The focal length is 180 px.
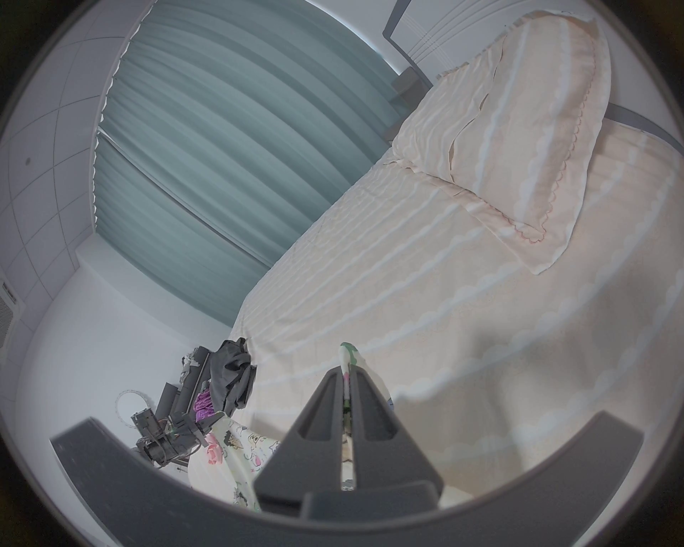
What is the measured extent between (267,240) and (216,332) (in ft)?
5.779

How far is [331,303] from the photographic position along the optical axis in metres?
0.410

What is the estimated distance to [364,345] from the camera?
0.269 metres

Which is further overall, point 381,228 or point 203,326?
point 203,326

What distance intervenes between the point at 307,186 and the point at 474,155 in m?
1.195

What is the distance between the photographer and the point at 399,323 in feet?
0.806

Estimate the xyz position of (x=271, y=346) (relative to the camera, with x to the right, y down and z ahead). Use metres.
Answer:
(-0.220, 0.225, 0.530)

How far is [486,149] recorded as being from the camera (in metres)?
0.174

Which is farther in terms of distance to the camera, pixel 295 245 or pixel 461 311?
pixel 295 245

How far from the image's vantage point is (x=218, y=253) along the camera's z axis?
61.88 inches

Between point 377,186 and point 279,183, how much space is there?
877 mm

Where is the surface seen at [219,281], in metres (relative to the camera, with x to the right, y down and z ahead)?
(-1.344, 0.075, 1.790)

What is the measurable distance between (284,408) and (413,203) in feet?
1.691

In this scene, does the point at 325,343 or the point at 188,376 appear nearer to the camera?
the point at 325,343

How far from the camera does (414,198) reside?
1.263 ft

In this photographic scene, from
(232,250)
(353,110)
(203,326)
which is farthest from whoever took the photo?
(203,326)

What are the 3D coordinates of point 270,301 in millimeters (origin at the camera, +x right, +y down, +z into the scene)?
(-342, 129, 845)

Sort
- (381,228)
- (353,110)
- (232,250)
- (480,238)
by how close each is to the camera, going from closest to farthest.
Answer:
1. (480,238)
2. (381,228)
3. (353,110)
4. (232,250)

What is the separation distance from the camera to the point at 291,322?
522mm

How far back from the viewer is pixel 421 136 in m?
0.379

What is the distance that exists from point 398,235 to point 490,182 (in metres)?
0.197

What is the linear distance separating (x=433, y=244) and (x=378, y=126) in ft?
3.867

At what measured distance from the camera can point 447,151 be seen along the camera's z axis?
0.262m
